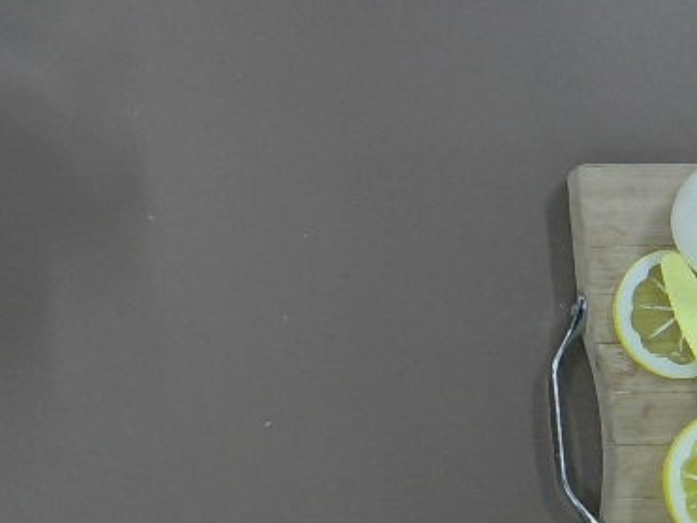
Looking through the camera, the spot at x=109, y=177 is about 40.6 centimeters away.
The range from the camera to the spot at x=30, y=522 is 37.0 centimeters.
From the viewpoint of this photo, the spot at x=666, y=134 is 43.3 centimeters away.
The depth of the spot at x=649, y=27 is 44.5 centimeters.
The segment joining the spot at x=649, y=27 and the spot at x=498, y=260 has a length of 14.8 centimeters.
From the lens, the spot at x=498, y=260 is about 41.2 centimeters away.
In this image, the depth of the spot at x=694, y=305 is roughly 39.2 centimeters.
